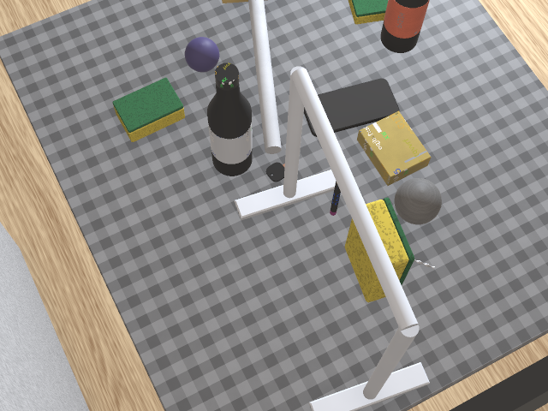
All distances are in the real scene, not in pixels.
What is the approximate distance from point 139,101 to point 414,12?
429 millimetres

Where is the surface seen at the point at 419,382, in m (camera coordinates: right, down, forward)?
(0.193, 0.234, 1.094)

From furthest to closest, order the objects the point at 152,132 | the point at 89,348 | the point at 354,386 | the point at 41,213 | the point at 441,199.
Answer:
the point at 41,213 > the point at 89,348 > the point at 152,132 > the point at 441,199 > the point at 354,386

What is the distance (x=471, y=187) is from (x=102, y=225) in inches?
21.39

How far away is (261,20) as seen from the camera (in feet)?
4.30

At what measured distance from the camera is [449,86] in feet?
4.25

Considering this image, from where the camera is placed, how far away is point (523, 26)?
2.27 meters

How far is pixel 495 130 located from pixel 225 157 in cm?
42.0

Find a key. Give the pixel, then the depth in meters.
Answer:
(276, 171), 1.227 meters

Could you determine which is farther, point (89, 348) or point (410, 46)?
point (89, 348)

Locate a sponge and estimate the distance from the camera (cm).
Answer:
(390, 244), 84.6 cm

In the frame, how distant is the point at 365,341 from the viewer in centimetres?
112.7

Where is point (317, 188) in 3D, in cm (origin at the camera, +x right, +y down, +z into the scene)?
(6.3, -2.4, 120.7)

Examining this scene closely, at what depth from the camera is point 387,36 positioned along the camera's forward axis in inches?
51.11

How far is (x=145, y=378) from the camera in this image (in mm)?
1858

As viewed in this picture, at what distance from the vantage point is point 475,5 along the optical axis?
1.36 meters

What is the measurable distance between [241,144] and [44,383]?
21.65 inches

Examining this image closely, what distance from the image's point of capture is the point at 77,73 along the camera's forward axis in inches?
50.97

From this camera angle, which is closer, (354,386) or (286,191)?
(354,386)
